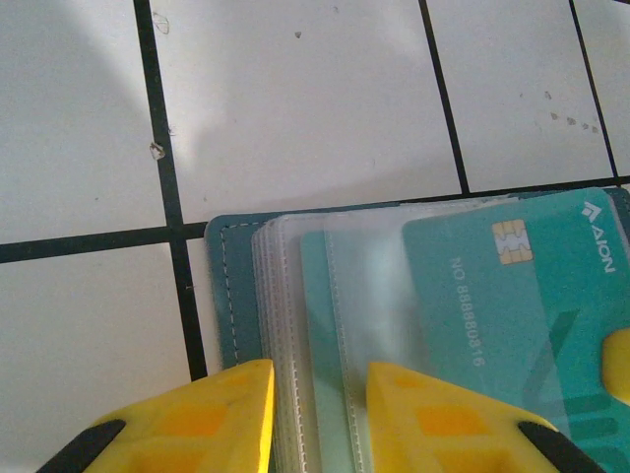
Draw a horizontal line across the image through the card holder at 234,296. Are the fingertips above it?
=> no
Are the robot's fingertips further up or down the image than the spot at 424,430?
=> up
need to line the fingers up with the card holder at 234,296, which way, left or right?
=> left
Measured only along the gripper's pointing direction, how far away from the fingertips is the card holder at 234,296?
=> 1.0 cm
